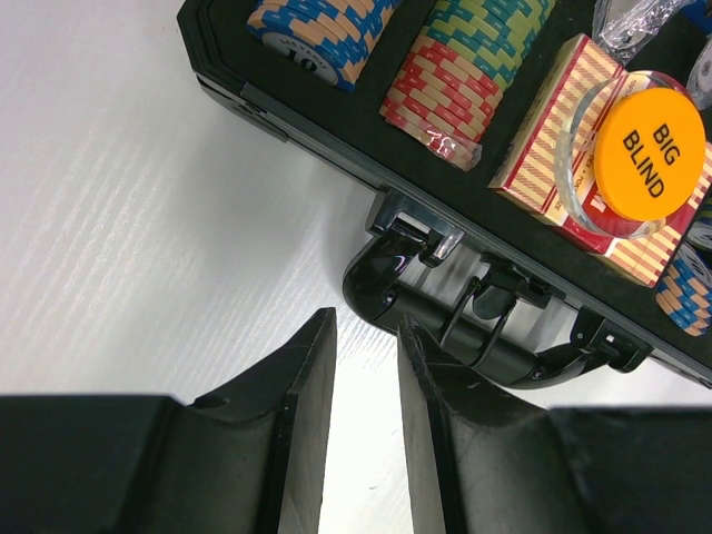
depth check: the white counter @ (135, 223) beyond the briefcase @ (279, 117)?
Yes.
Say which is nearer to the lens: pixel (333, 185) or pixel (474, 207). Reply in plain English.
Pixel (474, 207) is nearer the lens.
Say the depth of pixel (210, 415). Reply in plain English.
About 6.5 cm.
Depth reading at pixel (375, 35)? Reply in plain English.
14.4 cm from the camera.
